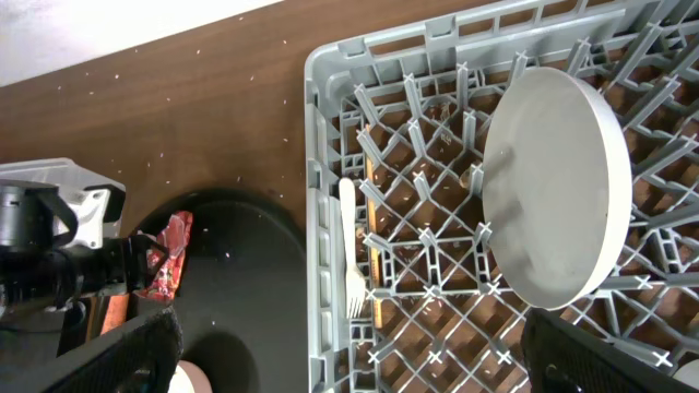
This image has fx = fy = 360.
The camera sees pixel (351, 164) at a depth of 45 centimetres.
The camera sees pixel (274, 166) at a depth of 50 centimetres.
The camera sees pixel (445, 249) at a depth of 39 centimetres.
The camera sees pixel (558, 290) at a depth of 25 centimetres.
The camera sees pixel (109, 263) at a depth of 38 centimetres.
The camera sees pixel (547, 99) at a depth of 27 centimetres.
